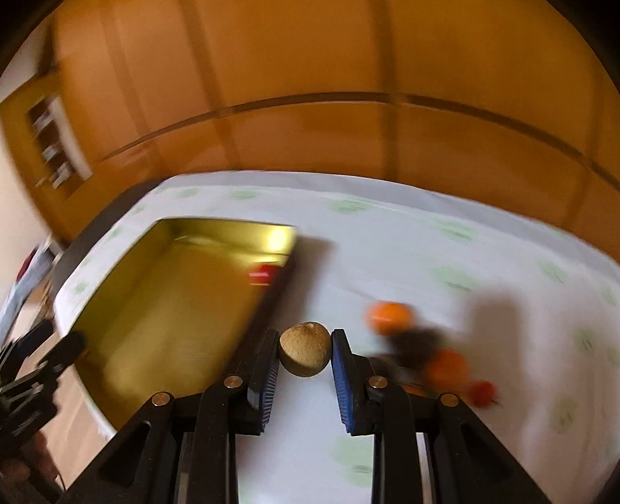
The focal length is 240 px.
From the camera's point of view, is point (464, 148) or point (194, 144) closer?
point (464, 148)

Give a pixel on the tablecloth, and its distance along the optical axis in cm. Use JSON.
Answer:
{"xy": [407, 248], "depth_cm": 29.5}

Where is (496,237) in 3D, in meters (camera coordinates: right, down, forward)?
(0.282, -0.028, 0.284)

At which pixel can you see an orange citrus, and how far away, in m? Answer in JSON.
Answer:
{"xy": [388, 316], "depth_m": 0.204}

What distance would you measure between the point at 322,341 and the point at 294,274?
0.567ft

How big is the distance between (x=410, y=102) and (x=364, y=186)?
0.574ft

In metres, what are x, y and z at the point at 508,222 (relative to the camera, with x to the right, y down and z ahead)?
(0.333, -0.059, 0.302)

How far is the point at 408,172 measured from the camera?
401 millimetres

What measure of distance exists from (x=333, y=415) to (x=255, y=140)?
20.79 inches

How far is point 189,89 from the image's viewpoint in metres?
0.442

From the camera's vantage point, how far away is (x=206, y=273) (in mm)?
312

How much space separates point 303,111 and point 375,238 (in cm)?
28.1

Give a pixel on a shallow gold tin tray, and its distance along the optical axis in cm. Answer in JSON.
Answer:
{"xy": [114, 288], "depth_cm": 29.0}

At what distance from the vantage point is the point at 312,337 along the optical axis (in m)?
0.106

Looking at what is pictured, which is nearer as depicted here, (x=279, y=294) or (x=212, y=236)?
(x=279, y=294)

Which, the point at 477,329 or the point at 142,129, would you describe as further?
the point at 142,129

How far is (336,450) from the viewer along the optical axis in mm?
147

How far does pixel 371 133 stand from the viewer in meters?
0.381

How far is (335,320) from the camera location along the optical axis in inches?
9.35

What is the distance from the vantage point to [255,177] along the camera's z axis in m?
0.503

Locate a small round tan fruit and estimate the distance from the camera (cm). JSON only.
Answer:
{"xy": [304, 353], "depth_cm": 10.2}
